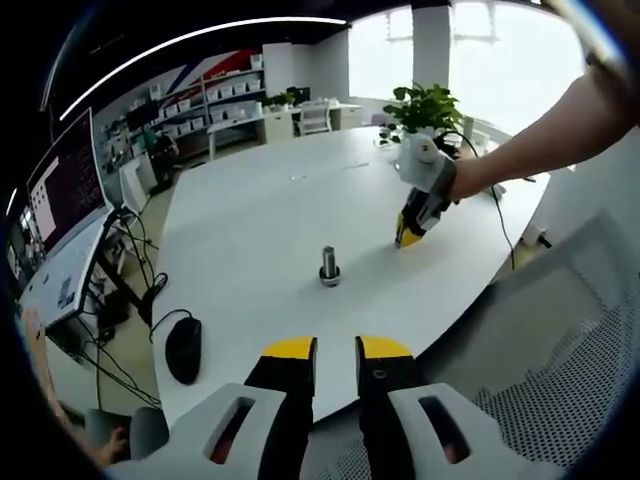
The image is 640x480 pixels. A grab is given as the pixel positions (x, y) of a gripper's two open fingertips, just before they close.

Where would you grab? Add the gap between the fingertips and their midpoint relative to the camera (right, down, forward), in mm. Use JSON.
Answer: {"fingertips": [[317, 266], [341, 264]], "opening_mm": 39, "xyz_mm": [-4, 37, 332]}

